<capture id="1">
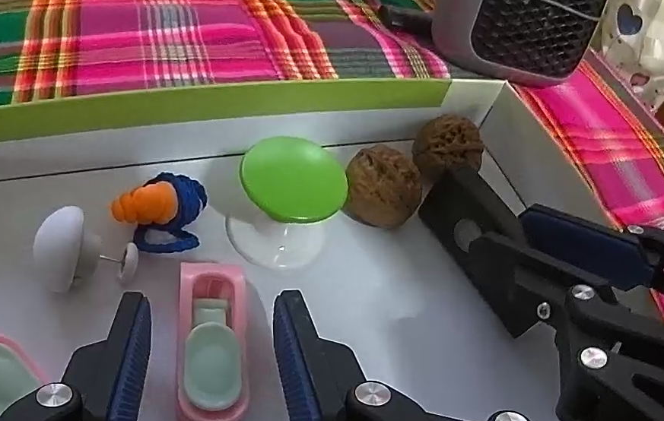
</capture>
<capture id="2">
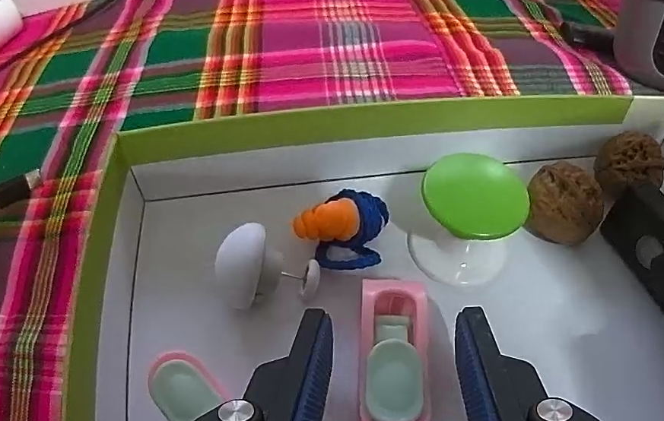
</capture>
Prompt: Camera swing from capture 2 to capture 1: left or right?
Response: Right.

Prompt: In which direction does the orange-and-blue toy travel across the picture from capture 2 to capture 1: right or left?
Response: Left.

